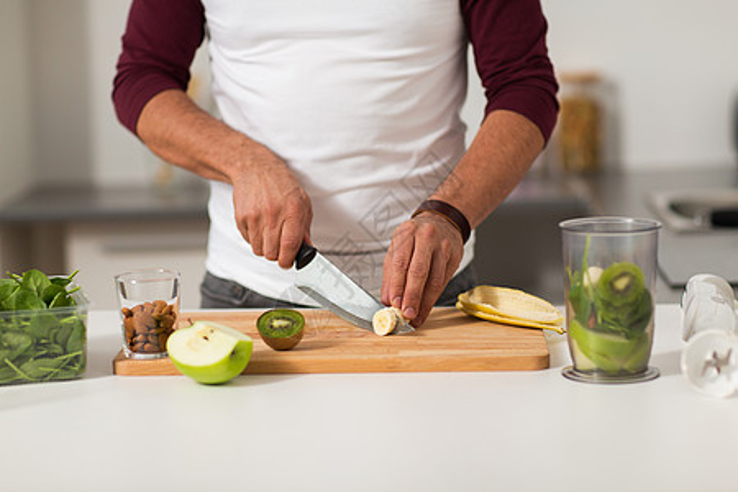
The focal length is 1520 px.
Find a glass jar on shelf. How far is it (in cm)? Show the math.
Pixel: (579, 123)
Edges: (579, 173), (581, 72)
Size in the image = √((581 − 579)² + (173 − 72)²) = 101 px
True size ≈ 20.3 cm
Depth = focal length × true size / size in the image = 1520 × 20.3 / 101 = 305.5 cm
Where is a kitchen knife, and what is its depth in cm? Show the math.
Pixel: (333, 289)
Edges: (297, 256), (373, 328)
Size in the image = √((373 − 297)² + (328 − 256)²) = 105 px
True size ≈ 10.3 cm
Depth = focal length × true size / size in the image = 1520 × 10.3 / 105 = 149.1 cm
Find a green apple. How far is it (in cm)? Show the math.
Pixel: (210, 351)
Edges: (168, 348), (250, 355)
Size in the image = √((250 − 168)² + (355 − 348)²) = 82 px
True size ≈ 7.4 cm
Depth = focal length × true size / size in the image = 1520 × 7.4 / 82 = 137.2 cm
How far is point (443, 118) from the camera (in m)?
1.761
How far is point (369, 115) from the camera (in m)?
1.716
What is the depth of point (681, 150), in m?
3.155
